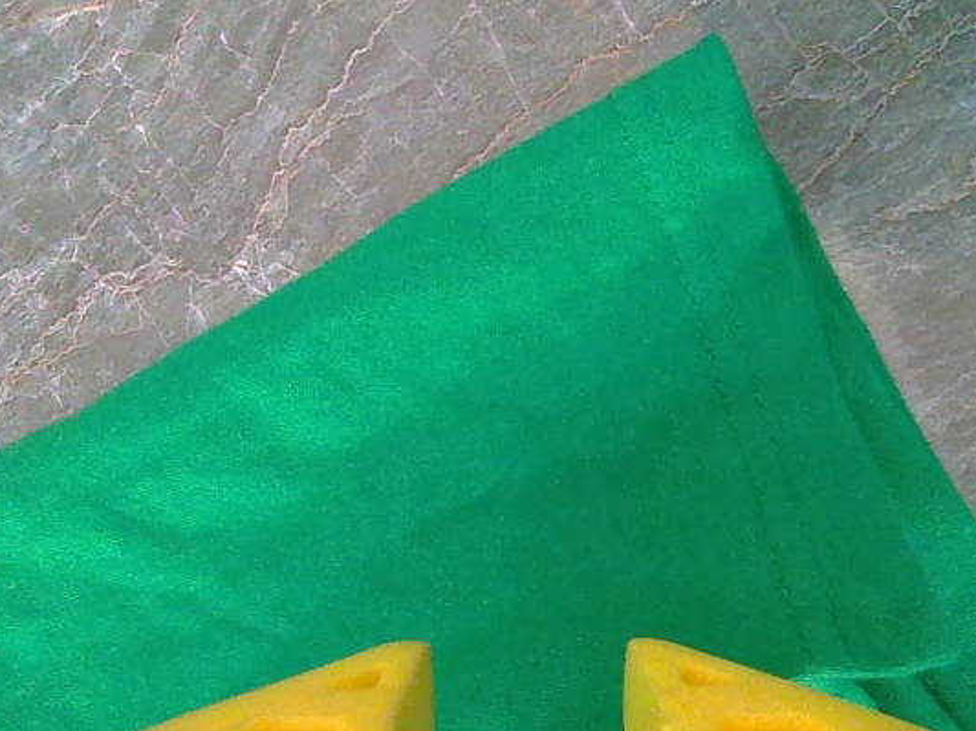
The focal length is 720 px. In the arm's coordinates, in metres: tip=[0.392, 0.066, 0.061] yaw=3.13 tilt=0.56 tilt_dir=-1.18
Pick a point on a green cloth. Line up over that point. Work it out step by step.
Green cloth: pixel (585, 411)
Where the gripper would land: (581, 605)
Gap right in the picture ≈ 0.001 m
Gap up in the picture ≈ 0.036 m
Picture right, in the arm's axes = (cos(yaw), sin(yaw)) = (cos(3.13), sin(3.13)) = (-1.000, 0.012)
Picture up, in the arm's axes = (-sin(yaw), cos(yaw)) = (-0.012, -1.000)
Move = gap right · picture right + gap up · picture up = 0.001 · (-1.000, 0.012) + 0.036 · (-0.012, -1.000) = (-0.001, -0.036) m
Goal = tip + move = (0.392, 0.066) + (-0.001, -0.036) = (0.391, 0.030) m
Length of the move = √((-0.001)² + (-0.036)²) = 0.036 m
Lined up before the move (within 0.02 m)? 0.036 ≥ 0.02, so no
